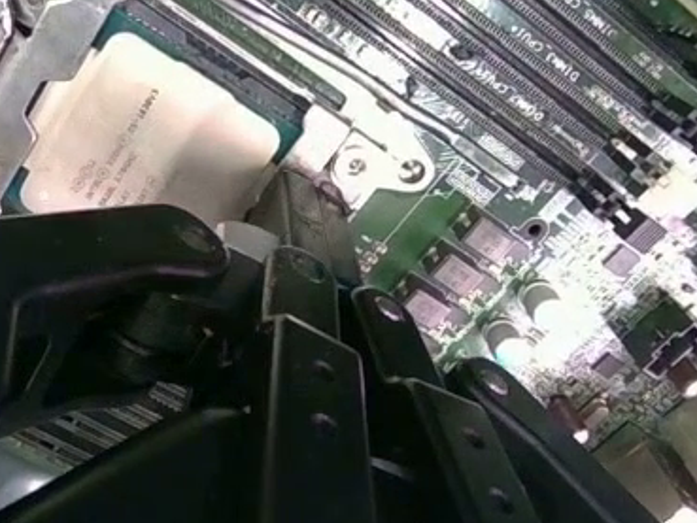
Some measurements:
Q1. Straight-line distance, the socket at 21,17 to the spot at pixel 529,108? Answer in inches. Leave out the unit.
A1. 4.0

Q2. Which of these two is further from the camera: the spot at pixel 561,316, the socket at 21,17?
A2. spot at pixel 561,316

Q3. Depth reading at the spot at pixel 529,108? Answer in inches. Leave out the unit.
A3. 6.3

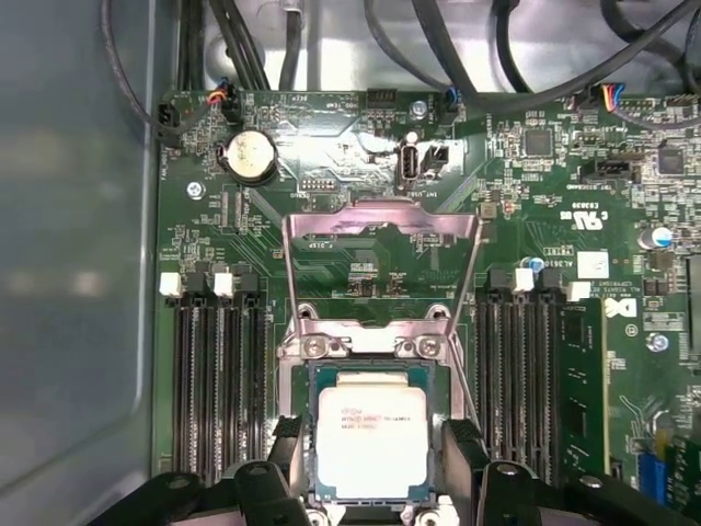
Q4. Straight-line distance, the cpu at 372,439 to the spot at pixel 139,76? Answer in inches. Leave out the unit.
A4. 6.9

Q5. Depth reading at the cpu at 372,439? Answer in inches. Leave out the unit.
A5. 6.8

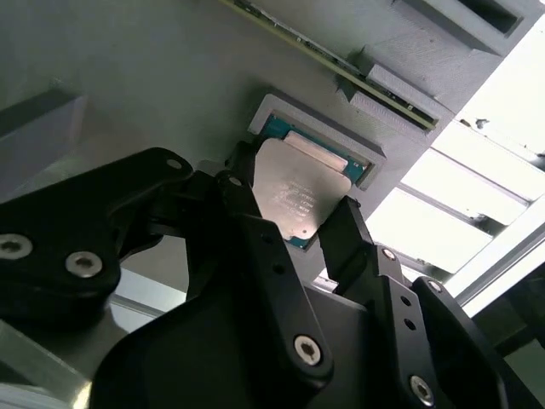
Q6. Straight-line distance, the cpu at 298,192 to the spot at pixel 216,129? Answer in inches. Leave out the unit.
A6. 1.8

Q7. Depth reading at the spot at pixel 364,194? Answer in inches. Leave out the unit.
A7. 6.4

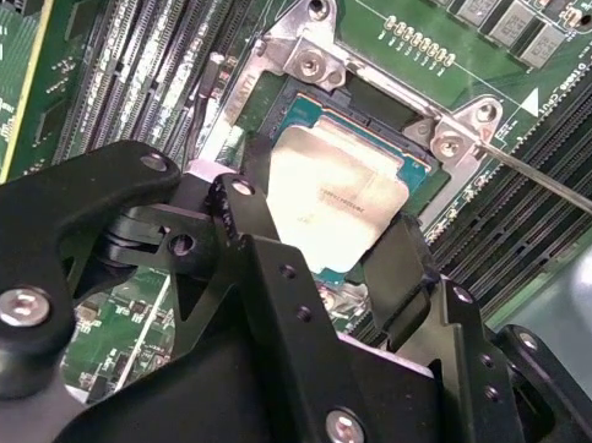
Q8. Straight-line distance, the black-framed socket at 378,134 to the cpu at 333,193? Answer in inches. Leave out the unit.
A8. 0.9

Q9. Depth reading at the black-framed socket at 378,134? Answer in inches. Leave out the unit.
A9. 5.6

